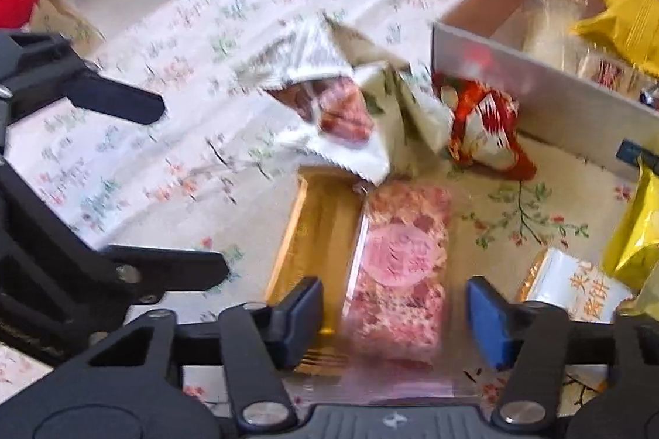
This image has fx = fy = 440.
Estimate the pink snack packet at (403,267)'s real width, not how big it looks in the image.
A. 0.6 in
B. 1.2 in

B.

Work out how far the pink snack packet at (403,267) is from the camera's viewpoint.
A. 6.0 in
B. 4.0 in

A.

